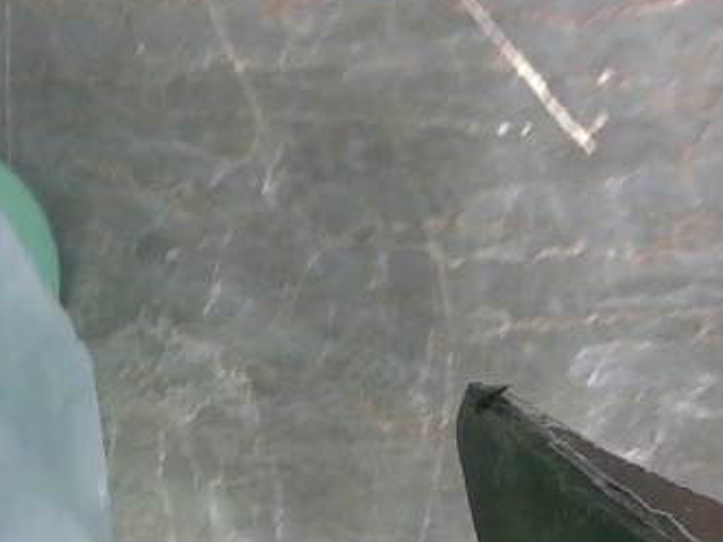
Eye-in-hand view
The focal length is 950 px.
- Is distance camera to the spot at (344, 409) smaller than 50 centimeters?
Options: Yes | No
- Yes
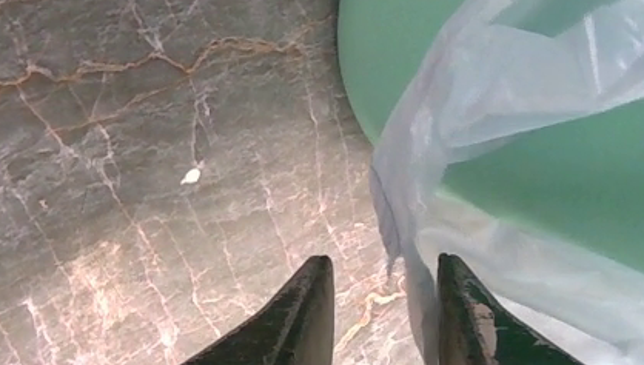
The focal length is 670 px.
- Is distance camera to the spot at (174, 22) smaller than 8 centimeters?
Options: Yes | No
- No
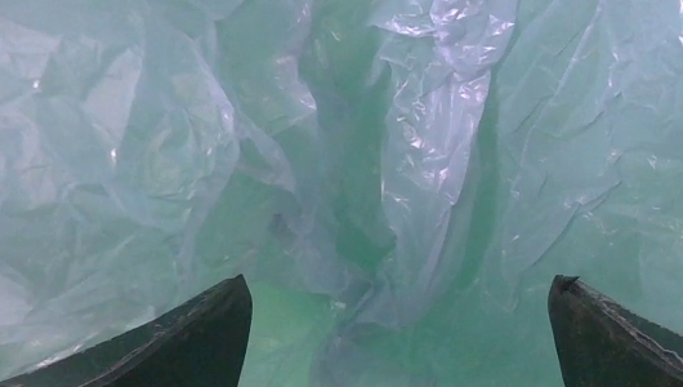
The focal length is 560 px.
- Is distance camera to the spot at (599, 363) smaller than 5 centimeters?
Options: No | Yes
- No
